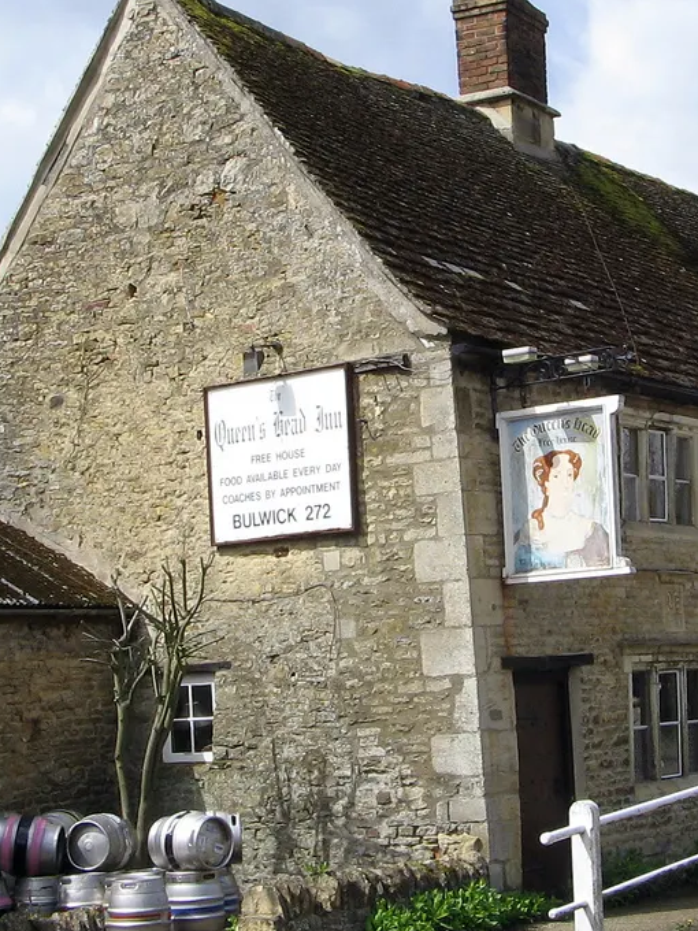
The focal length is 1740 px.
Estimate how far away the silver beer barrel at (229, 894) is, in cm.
1186.7
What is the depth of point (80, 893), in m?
12.05
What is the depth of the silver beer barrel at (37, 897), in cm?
1204.7
